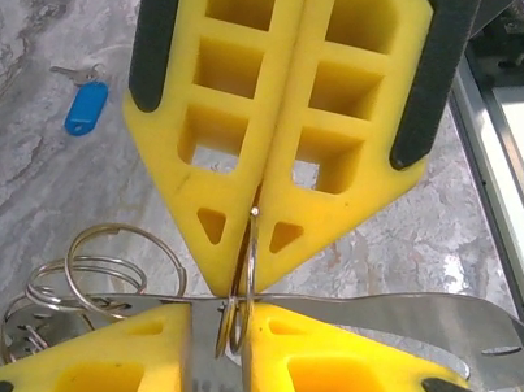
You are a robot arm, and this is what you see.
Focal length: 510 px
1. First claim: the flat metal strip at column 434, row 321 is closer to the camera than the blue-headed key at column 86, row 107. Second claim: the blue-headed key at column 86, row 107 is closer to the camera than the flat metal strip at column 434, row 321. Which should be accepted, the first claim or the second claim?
the first claim
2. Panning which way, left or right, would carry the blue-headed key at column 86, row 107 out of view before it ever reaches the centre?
right
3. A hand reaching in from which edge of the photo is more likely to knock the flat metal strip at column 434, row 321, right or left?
right
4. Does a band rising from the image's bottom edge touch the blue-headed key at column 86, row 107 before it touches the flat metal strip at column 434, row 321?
no
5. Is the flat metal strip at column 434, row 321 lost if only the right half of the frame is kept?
no
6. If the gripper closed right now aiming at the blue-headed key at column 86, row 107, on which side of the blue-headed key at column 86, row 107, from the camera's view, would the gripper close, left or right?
right
